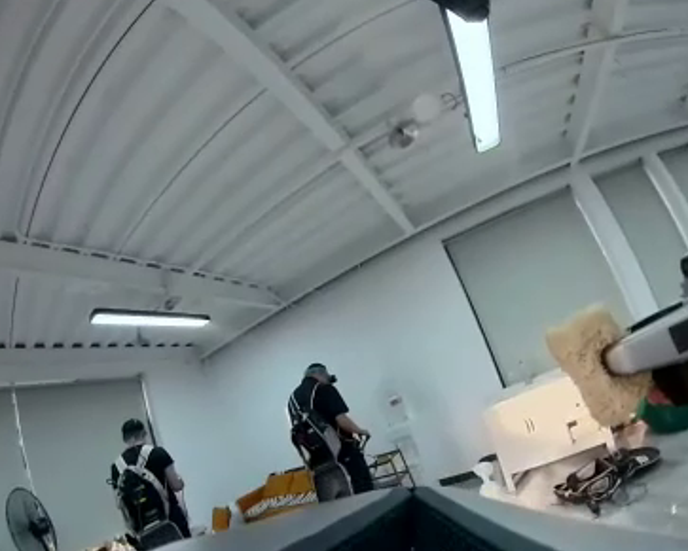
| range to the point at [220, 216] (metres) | 2.2 |
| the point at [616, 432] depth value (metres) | 1.5 |
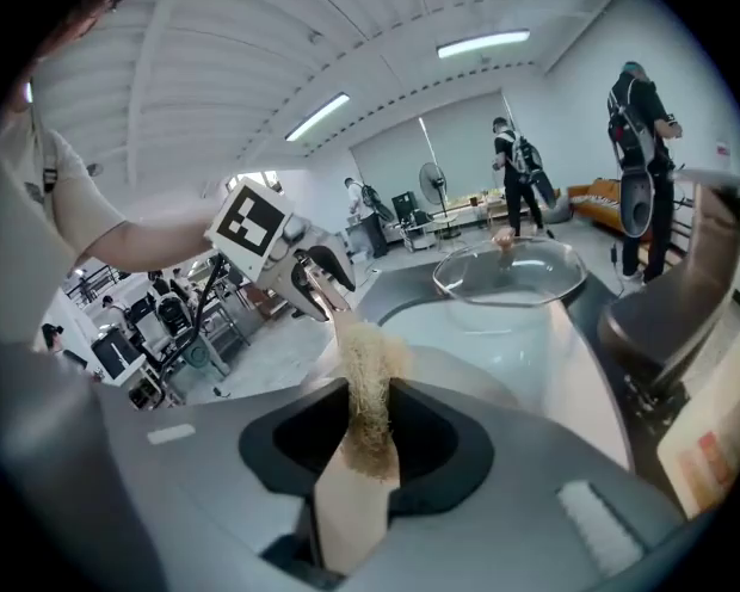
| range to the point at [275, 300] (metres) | 2.9 |
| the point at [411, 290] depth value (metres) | 0.4 |
